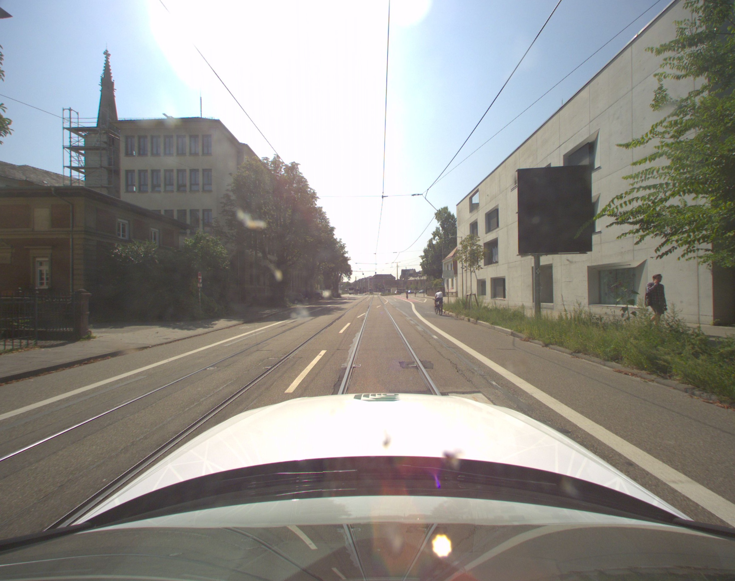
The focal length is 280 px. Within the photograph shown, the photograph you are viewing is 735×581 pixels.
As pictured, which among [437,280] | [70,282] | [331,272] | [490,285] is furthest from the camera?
[437,280]

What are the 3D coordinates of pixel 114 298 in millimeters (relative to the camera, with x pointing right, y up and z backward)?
(-14857, -517, -15853)

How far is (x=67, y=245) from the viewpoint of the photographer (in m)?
15.9

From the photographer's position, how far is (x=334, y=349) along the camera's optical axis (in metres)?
7.29

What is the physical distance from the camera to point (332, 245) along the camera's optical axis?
4557 cm

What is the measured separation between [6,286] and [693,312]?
3342 centimetres

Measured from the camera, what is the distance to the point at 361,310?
71.9 ft

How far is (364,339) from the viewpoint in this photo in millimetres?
8796

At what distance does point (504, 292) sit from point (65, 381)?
27.5 meters

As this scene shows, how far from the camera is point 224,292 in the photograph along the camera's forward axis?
1908cm

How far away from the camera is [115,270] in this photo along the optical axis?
1600 cm

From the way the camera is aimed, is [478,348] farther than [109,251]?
No

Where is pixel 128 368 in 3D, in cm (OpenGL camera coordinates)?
(-553, -178, -622)

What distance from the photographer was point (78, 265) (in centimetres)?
1583

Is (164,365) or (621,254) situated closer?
(164,365)

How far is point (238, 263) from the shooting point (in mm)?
33024

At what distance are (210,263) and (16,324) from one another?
27.4 ft

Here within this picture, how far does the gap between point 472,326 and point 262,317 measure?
13.5m

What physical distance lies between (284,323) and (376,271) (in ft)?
163

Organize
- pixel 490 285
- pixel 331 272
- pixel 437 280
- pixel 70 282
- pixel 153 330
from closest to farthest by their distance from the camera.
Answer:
pixel 153 330
pixel 70 282
pixel 490 285
pixel 331 272
pixel 437 280

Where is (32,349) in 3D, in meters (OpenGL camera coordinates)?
(-9.78, -1.73, -7.91)

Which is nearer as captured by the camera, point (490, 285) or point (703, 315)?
point (703, 315)

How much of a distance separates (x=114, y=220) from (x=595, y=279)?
2909cm
